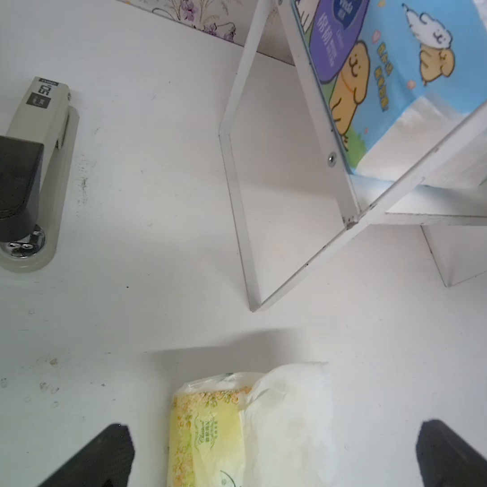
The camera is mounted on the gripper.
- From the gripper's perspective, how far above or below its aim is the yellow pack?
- 9.5 cm down
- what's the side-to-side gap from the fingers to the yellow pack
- 4.3 cm left
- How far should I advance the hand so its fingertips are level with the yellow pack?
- 6.3 cm
